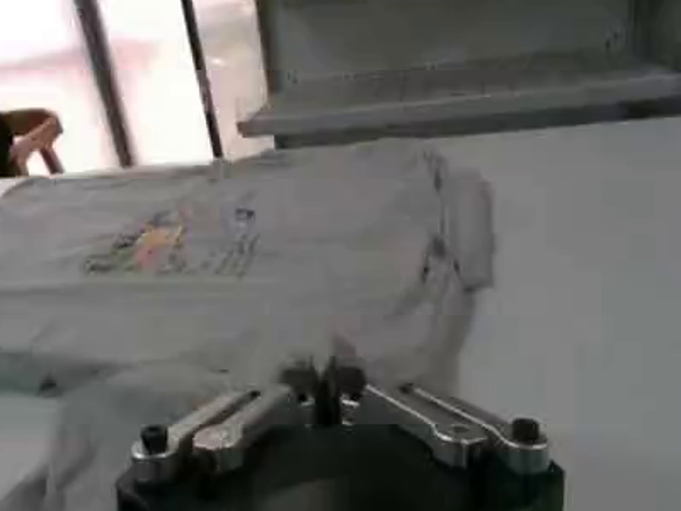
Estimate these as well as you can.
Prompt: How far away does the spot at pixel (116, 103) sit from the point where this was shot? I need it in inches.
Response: The camera is 77.0 in from the spot at pixel (116, 103).

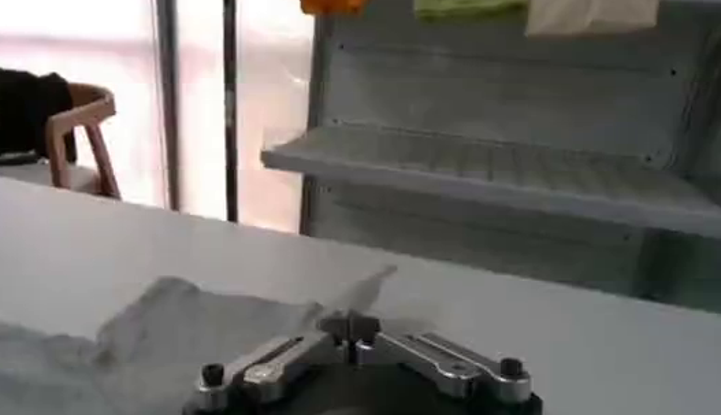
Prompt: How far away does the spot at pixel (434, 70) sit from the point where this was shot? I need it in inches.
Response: The camera is 47.3 in from the spot at pixel (434, 70).

